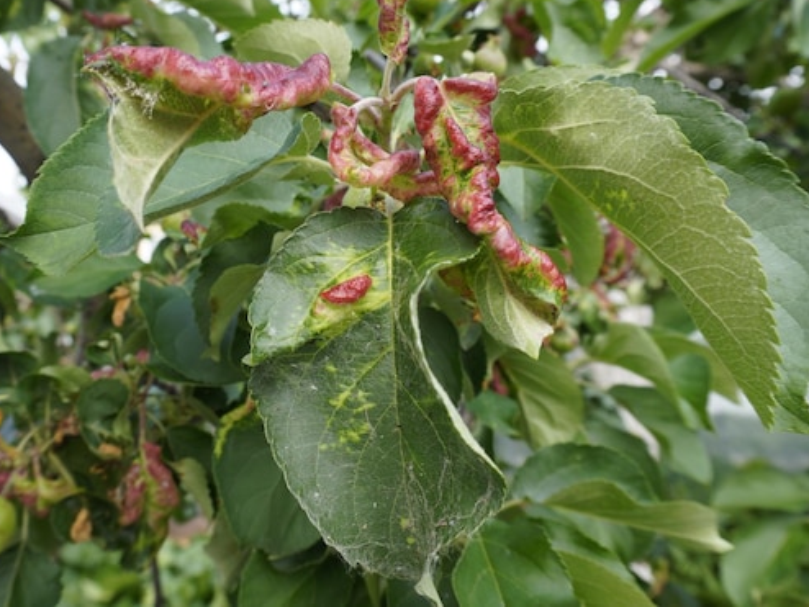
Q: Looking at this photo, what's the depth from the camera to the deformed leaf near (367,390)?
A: roughly 18.6 cm
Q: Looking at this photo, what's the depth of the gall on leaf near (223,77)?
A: roughly 16.9 cm
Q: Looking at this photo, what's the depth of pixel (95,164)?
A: roughly 20.8 cm
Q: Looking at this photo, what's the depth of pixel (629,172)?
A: roughly 19.4 cm
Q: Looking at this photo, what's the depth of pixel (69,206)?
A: roughly 21.0 cm
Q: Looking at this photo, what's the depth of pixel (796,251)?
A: roughly 20.3 cm
